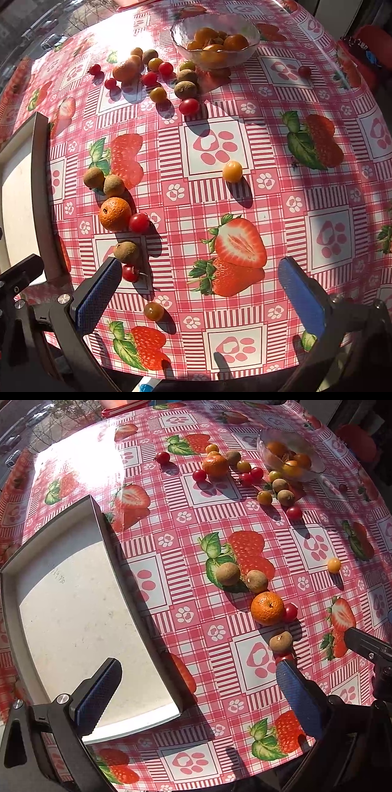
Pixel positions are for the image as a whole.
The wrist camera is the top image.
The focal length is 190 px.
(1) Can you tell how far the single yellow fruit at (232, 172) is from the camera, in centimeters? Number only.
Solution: 18.1
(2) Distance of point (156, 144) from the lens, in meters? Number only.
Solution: 0.212
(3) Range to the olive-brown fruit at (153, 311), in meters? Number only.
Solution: 0.169
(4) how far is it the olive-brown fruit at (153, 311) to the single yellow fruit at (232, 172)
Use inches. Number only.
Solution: 6.7
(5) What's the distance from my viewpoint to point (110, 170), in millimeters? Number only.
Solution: 217
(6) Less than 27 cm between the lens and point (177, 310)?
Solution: Yep.
